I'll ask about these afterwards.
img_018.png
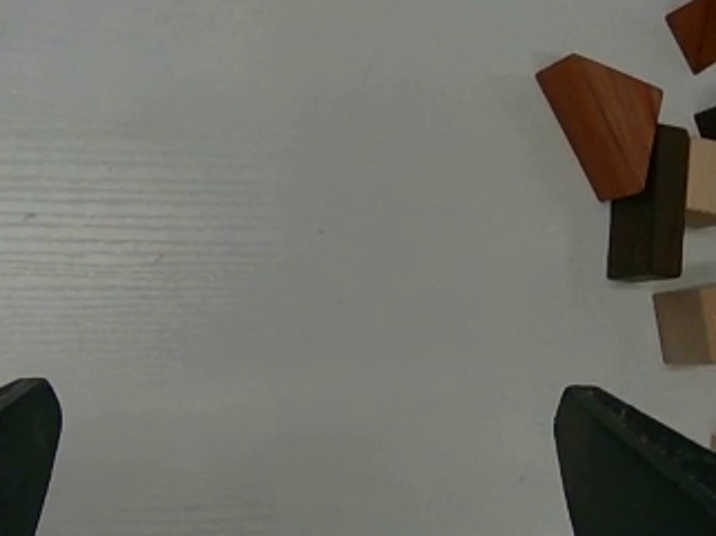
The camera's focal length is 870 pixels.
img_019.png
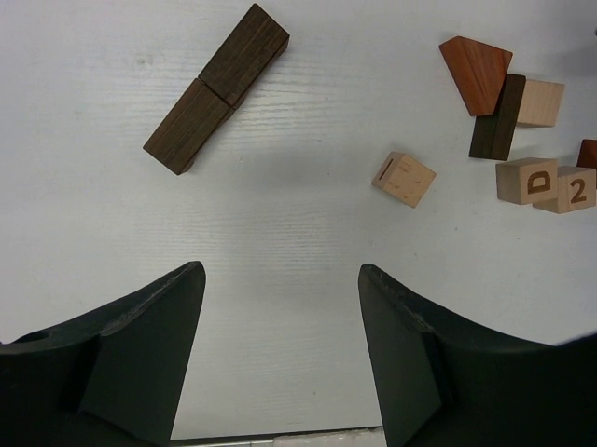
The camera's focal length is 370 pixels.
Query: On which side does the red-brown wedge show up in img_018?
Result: right
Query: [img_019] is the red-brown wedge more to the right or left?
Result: right
